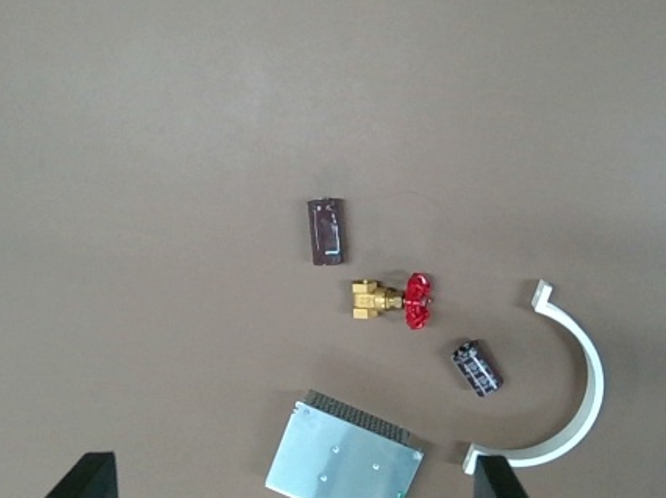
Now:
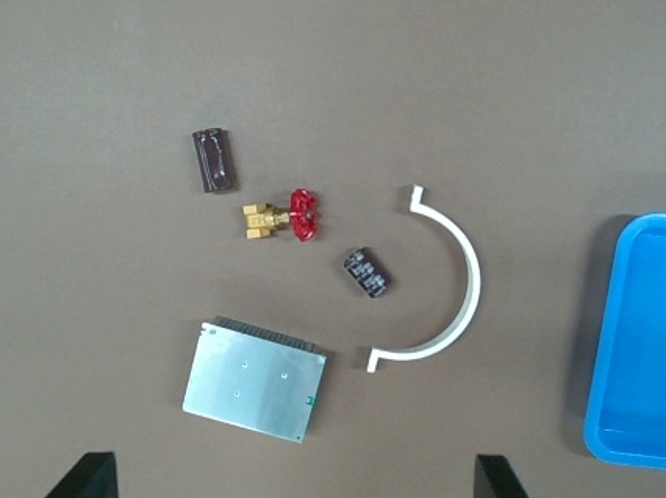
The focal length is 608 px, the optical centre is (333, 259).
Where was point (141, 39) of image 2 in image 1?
[263, 95]
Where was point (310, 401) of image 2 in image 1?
[400, 497]
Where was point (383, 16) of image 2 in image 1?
[529, 94]
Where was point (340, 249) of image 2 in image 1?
[450, 337]
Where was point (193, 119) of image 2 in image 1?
[308, 181]
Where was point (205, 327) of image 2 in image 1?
[299, 406]
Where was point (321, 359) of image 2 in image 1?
[417, 455]
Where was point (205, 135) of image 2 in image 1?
[321, 205]
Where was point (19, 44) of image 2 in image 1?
[137, 88]
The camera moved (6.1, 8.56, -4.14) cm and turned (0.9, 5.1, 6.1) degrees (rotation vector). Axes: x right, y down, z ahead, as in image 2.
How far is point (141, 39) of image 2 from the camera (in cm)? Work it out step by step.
Match in image 1: (263, 95)
Lens distortion: small
Without the rotation = (263, 95) rotated by (-0.9, -5.1, -6.1) degrees = (191, 114)
Disparity in y = 114 - 39 = 75 px
Pixels from centre = 114 - 259 = -145 px
Depth = (focal length × move down - pixels from centre × move ahead) / disparity = (608 × 8.56 - (-145) × (-4.14)) / 75 = (5204.48 - 600.3) / 75 = 4604.18 / 75 = 61.4 cm
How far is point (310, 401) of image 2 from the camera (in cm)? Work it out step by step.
Match in image 1: (400, 497)
Lens distortion: small
Without the rotation = (400, 497) rotated by (-0.9, -5.1, -6.1) degrees = (371, 501)
Disparity in y = 501 - 401 = 100 px
Pixels from centre = 501 - 259 = 242 px
Depth = (focal length × move down - pixels from centre × move ahead) / disparity = (608 × 8.56 - 242 × (-4.14)) / 100 = (5204.48 - (-1001.88)) / 100 = 6206.36 / 100 = 62.1 cm
